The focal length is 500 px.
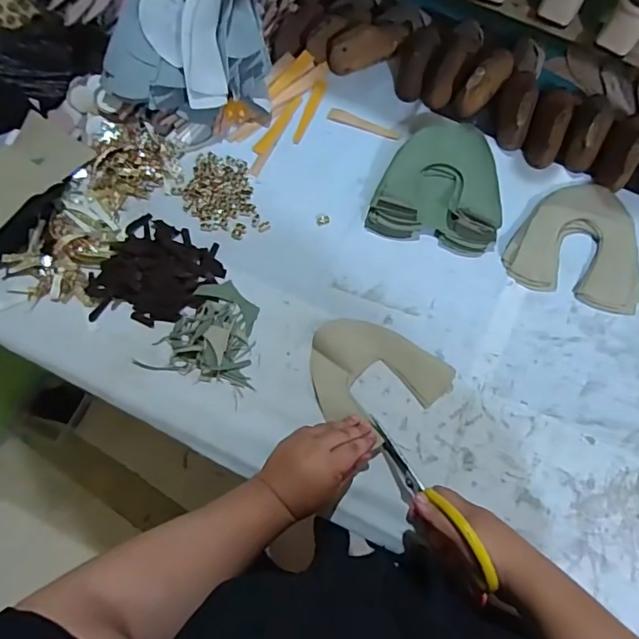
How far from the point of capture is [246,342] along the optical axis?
0.638 meters

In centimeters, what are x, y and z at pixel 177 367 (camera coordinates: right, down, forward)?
(-17.9, 6.0, 62.7)

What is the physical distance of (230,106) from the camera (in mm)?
737

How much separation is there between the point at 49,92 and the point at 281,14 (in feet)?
1.226

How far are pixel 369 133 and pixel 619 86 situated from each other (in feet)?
1.759

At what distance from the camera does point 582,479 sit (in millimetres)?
580

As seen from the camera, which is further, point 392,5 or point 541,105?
point 392,5

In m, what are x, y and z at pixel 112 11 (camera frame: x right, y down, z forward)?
(-0.285, -0.424, 0.684)

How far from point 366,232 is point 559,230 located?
10.20 inches

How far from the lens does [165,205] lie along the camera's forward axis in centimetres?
70.8

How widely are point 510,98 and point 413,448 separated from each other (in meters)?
0.523

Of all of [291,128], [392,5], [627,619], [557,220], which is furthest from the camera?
[392,5]

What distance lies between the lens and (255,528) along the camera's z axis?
48.4 centimetres

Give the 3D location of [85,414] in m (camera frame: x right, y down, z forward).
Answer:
(-0.633, 0.258, 1.343)

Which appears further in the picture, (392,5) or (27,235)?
(392,5)

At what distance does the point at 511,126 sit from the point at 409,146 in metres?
0.145

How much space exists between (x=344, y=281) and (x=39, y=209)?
0.424 metres

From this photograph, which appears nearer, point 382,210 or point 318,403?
point 318,403

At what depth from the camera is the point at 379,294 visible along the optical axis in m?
0.664

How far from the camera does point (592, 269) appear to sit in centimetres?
66.3

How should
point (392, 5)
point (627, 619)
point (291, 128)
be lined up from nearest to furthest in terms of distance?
point (627, 619), point (291, 128), point (392, 5)

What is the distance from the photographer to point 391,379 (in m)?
0.620

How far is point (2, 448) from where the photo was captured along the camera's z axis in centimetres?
137.9
